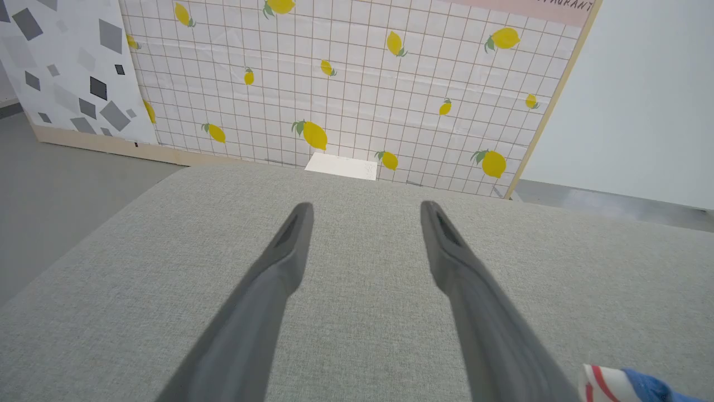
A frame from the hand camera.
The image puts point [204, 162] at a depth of 995 millimeters.
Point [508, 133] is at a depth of 821 millimeters.
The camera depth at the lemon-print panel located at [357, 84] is 789 millimeters.
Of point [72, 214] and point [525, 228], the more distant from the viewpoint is point [72, 214].
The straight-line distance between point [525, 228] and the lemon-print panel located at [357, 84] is 611 millimeters.
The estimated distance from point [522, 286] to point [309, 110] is 750 millimeters.
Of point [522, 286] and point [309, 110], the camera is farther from point [309, 110].
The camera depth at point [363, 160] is 923 millimeters.
